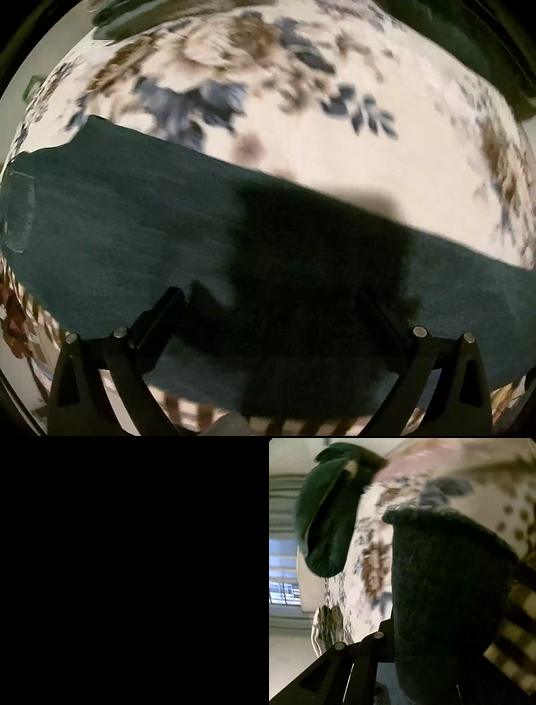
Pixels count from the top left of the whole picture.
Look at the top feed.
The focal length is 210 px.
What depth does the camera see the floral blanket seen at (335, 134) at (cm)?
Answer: It's roughly 13.4 cm from the lens.
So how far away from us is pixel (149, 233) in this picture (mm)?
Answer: Around 118 mm.
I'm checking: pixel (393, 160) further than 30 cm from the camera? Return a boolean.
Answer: False
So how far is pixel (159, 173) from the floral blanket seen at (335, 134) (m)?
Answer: Straight line: 0.130 m.
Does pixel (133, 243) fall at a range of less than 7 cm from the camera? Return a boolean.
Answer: False
